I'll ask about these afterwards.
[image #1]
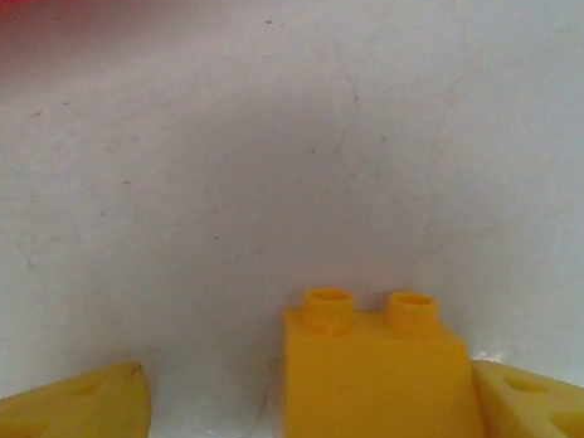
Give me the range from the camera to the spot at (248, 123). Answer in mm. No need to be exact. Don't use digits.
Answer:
ninety-four millimetres
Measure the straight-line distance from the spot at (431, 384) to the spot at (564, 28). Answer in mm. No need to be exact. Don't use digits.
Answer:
seventy-three millimetres
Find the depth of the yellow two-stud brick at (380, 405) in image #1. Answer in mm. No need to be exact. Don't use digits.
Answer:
eighty millimetres
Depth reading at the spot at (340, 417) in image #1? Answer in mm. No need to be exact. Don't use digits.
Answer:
seventy-nine millimetres
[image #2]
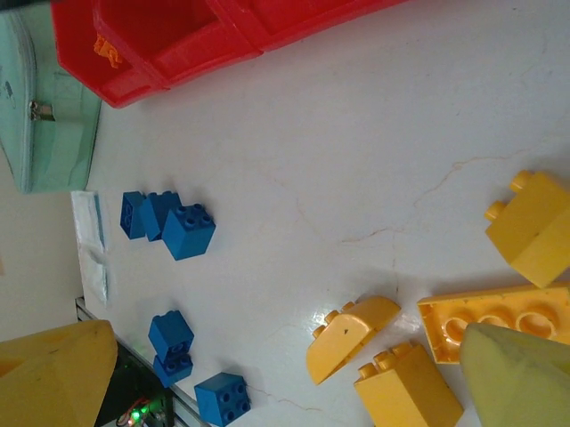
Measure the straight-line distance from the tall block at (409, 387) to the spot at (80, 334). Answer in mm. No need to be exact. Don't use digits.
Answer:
one hundred fifty-two millimetres
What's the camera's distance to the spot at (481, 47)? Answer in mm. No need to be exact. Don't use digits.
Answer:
one hundred fifty-four millimetres
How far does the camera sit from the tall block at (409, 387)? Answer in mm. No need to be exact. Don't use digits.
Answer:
one hundred seventy millimetres
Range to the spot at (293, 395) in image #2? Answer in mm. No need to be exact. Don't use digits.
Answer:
two hundred seventy-six millimetres
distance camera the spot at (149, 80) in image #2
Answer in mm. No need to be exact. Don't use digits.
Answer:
two hundred ninety-three millimetres
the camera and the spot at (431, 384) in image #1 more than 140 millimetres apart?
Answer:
no
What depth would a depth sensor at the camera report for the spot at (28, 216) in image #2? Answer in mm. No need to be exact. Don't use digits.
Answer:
six hundred fifty-one millimetres
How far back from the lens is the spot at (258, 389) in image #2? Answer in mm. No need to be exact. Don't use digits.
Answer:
three hundred eight millimetres
